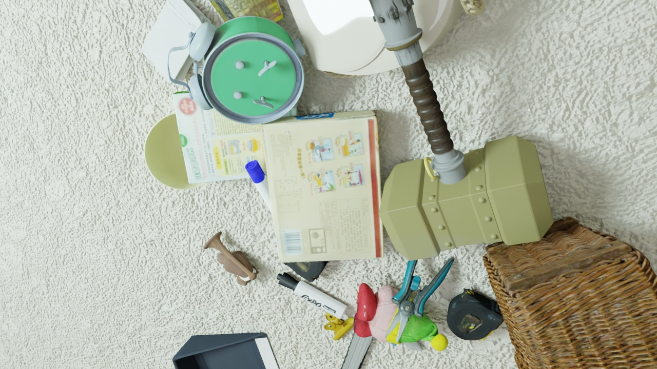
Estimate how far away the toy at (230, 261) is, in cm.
79.5
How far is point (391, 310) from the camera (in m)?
0.66
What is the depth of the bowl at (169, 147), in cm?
72.1
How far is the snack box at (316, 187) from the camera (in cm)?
66.0
